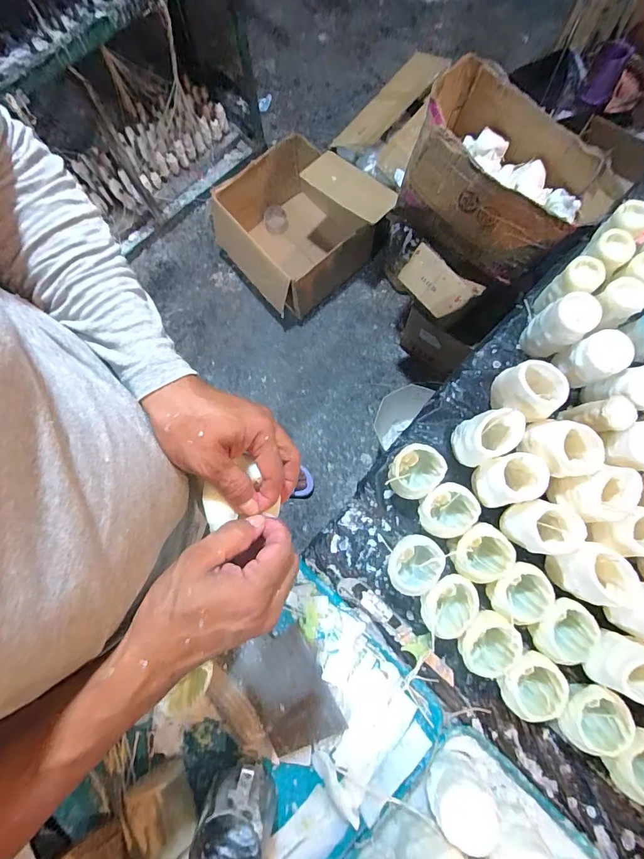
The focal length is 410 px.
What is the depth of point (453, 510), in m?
0.553
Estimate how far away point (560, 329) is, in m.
0.568
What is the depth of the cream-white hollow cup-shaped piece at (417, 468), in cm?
58.3
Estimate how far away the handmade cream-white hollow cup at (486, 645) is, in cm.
54.9
